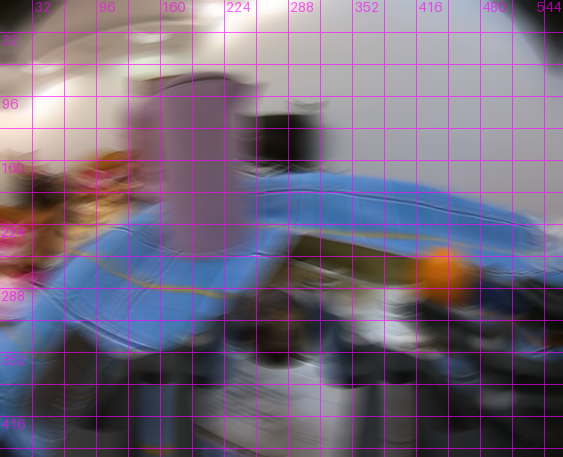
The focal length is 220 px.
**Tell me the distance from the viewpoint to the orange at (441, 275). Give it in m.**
approx. 0.084m

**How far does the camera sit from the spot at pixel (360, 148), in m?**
approx. 1.466m

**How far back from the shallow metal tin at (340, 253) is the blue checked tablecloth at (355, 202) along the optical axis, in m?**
approx. 0.124m

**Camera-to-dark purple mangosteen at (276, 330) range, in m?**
approx. 0.090m

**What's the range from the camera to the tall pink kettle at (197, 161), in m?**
approx. 0.220m

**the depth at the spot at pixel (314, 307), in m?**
approx. 0.109m

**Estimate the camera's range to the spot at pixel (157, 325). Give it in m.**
approx. 0.167m

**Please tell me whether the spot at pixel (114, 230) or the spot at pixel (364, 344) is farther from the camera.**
the spot at pixel (114, 230)

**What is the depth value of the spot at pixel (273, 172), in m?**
approx. 1.855m

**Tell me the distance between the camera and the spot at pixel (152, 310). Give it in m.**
approx. 0.182m

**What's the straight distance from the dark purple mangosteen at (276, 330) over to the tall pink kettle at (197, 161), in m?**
approx. 0.197m

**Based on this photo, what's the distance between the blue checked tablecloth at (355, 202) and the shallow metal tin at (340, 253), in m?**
approx. 0.154m

